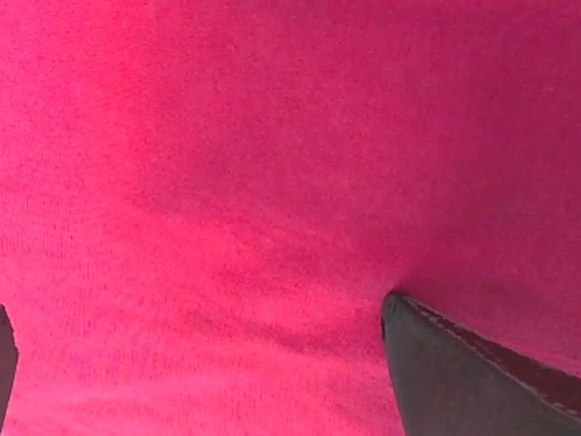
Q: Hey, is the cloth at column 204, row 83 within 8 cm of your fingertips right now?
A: yes
